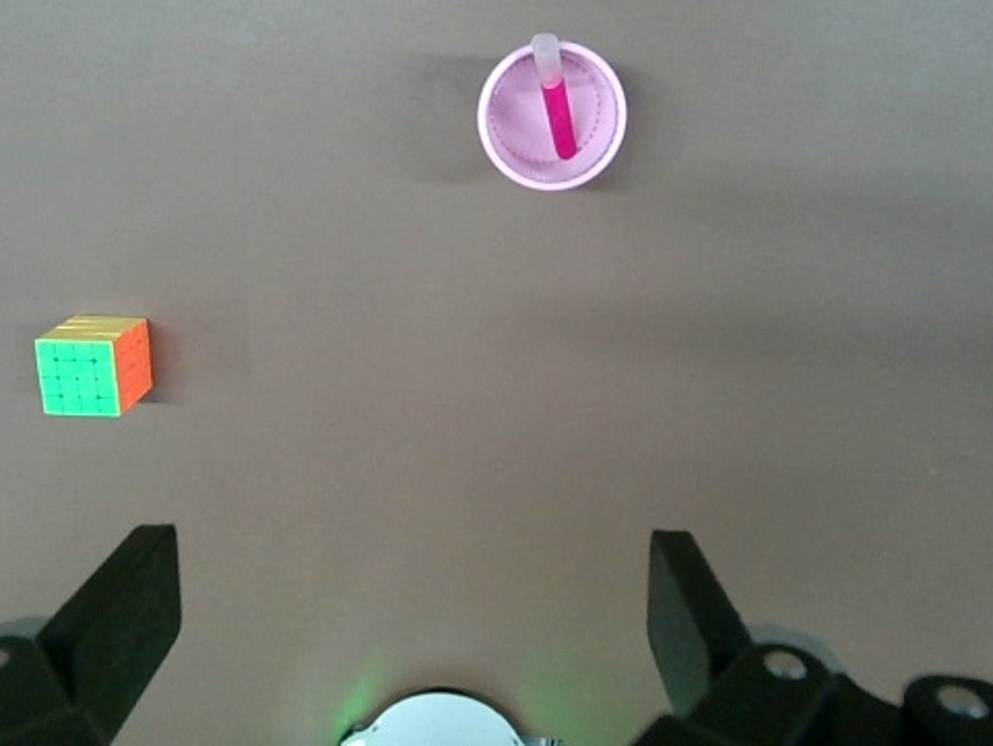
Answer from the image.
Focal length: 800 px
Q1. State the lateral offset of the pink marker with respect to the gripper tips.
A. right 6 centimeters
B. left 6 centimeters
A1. A.

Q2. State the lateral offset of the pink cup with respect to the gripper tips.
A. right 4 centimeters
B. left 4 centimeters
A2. A.

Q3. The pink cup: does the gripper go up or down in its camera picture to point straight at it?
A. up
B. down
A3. A.

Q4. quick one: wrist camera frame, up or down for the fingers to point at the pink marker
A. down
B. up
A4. B.

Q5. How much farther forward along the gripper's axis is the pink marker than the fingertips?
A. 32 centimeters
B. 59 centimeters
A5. A.

